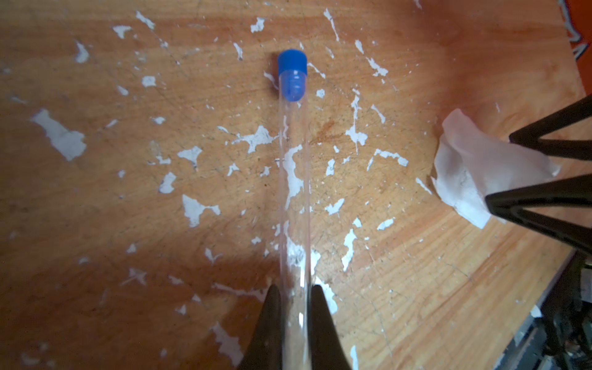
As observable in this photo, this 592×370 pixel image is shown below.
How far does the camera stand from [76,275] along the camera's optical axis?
7.6cm

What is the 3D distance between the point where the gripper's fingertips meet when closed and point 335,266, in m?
0.032

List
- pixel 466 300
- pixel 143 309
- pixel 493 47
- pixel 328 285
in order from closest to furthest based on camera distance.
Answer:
pixel 143 309, pixel 328 285, pixel 466 300, pixel 493 47

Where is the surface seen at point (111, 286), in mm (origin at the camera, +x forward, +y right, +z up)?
(80, -72, -39)

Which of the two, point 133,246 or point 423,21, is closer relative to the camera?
point 133,246

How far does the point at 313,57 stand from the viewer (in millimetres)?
130

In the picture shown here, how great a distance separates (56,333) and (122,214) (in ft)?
0.134

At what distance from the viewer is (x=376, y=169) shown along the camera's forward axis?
14.0 centimetres

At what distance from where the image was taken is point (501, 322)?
177mm

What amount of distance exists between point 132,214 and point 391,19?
20.9 cm

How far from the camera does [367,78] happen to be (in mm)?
147

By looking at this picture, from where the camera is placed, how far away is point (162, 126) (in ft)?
0.304

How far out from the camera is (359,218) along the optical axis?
0.426 feet

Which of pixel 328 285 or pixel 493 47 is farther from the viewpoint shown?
pixel 493 47

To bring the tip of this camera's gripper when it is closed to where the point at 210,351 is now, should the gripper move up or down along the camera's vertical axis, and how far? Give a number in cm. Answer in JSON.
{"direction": "down", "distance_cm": 2.0}

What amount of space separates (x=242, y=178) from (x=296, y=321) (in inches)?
2.60

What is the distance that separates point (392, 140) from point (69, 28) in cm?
17.5

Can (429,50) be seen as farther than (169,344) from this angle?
Yes

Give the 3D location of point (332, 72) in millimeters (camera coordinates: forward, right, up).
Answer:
(135, 21, 65)

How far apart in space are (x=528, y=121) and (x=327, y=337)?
33.7cm

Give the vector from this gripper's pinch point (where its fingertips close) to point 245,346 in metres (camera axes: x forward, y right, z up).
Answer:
(0.001, -0.025, -0.022)

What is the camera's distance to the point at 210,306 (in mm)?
92

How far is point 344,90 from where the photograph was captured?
137 millimetres

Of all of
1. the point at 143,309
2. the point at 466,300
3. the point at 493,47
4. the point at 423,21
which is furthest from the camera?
the point at 493,47

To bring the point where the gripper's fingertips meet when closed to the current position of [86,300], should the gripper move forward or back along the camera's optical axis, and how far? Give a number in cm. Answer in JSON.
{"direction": "back", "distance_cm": 1.9}

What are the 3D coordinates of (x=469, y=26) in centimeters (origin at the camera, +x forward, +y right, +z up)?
(21.4, 17.6, 14.8)

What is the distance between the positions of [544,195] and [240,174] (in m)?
0.165
